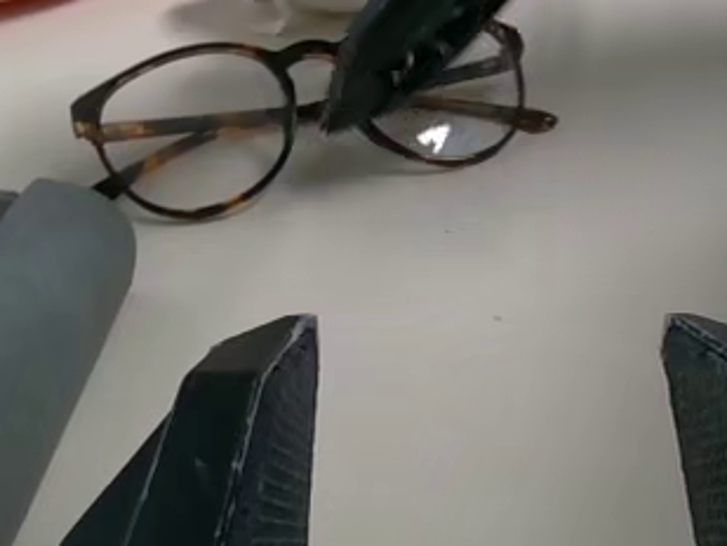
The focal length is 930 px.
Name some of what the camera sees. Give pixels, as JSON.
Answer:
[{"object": "glasses", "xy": [297, 121]}]

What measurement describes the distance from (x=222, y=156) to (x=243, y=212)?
0.026 metres

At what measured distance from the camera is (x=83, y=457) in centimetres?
17.2

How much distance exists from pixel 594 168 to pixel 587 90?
0.132 feet

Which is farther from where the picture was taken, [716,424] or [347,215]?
[347,215]

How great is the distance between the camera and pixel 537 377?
18.1 cm

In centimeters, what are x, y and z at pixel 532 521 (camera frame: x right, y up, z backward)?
(2.8, -4.1, -15.3)

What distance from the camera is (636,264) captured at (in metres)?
0.208

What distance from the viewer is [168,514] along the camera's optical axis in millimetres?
67

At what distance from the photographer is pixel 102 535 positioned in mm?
68

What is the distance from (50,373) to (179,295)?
0.142ft

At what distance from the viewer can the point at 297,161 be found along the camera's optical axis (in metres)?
0.248

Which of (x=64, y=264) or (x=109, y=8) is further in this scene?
(x=109, y=8)

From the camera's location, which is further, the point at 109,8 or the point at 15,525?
the point at 109,8

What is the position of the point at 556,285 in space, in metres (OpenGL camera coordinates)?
(0.043, -0.003, -0.203)

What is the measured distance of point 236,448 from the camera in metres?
0.072

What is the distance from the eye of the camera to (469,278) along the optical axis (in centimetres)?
20.7
